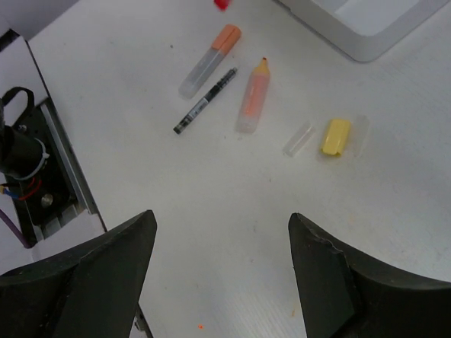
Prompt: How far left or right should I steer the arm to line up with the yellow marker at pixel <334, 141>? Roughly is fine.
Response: About 11 centimeters to the right, I think.

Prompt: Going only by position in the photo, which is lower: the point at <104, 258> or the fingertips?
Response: In the photo, the point at <104, 258> appears lower than the fingertips.

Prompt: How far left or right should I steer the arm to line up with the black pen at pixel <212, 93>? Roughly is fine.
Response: About 2 centimeters to the left, I think.

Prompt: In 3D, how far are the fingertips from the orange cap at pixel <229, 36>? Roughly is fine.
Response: About 33 centimeters.

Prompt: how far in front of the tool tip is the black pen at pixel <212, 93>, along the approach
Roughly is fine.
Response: It's 26 centimeters.

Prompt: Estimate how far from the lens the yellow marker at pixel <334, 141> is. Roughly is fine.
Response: I'd estimate 31 centimeters.

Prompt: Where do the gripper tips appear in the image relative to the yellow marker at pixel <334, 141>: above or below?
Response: The gripper tips appear below the yellow marker at pixel <334, 141> in the image.

